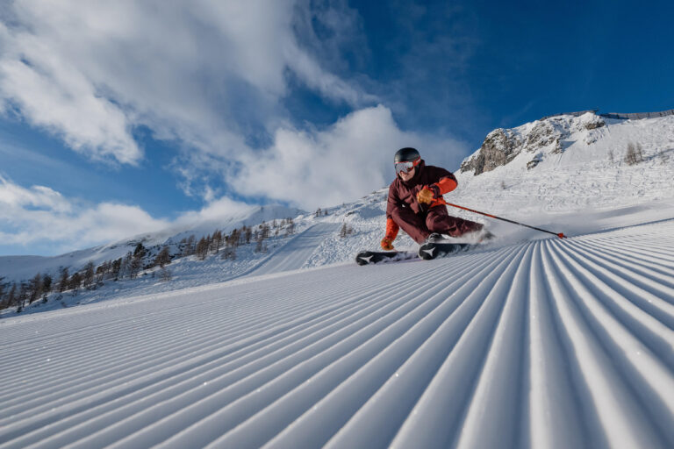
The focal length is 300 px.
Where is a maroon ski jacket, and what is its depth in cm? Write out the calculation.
Pixel: (412, 190)
Edge pixels: (386, 217), (444, 169)
Size in pixels = √((444 − 386)² + (217 − 169)²) = 75 px
Physical size ≈ 69.0 cm
Depth = focal length × physical size / size in pixels = 300 × 69.0 / 75 = 276.0 cm
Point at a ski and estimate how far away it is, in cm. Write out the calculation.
Pixel: (383, 256)
Edge pixels: (355, 259), (416, 254)
Size in pixels = √((416 − 355)² + (259 − 254)²) = 61 px
Physical size ≈ 54.1 cm
Depth = focal length × physical size / size in pixels = 300 × 54.1 / 61 = 266.1 cm
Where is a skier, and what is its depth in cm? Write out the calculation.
Pixel: (423, 203)
Edge pixels: (393, 160), (477, 240)
Size in pixels = √((477 − 393)² + (240 − 160)²) = 116 px
Physical size ≈ 105.4 cm
Depth = focal length × physical size / size in pixels = 300 × 105.4 / 116 = 272.6 cm
